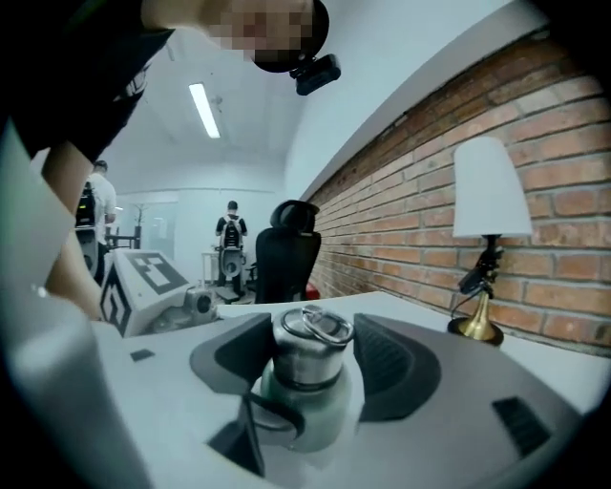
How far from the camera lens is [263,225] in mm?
3039

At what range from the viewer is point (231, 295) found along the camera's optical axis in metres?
0.743

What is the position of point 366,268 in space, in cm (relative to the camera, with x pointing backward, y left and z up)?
(-66.7, -27.2, -12.6)

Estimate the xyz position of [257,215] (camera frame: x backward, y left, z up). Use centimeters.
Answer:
(-300.4, 114.9, 60.0)

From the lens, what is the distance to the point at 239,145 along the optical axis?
2698 mm

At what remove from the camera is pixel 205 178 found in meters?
2.635

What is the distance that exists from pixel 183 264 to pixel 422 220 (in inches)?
148.94

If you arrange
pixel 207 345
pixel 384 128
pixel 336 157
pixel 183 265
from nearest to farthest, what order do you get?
pixel 207 345, pixel 384 128, pixel 336 157, pixel 183 265

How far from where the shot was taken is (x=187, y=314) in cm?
10.0

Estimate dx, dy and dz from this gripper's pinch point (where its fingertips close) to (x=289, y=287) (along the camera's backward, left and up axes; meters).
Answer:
(-0.668, 0.106, -0.192)

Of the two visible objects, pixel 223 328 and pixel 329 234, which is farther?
pixel 329 234

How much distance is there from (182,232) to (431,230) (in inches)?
149.25

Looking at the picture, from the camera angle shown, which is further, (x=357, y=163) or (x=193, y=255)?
(x=193, y=255)

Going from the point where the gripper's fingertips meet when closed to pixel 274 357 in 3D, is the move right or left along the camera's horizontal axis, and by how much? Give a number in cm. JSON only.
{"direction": "left", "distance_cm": 1.8}

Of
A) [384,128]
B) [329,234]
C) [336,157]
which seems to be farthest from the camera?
[329,234]

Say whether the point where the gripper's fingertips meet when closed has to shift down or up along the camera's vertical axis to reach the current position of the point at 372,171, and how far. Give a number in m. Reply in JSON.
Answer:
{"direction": "up", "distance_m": 0.400}

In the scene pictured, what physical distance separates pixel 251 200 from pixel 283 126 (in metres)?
1.622

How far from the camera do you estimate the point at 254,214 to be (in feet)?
9.787

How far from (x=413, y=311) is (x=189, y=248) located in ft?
11.932

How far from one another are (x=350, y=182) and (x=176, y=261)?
3637mm

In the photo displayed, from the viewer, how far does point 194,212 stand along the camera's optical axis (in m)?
2.594

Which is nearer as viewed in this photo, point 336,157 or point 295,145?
point 336,157

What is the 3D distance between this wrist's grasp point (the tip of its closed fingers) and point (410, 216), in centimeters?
51.0

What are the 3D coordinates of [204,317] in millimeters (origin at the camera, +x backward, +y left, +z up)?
(-115, 105, -74)

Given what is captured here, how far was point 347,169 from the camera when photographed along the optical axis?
85.3 cm

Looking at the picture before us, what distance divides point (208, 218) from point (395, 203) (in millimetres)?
3347

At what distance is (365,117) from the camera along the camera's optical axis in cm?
44.5
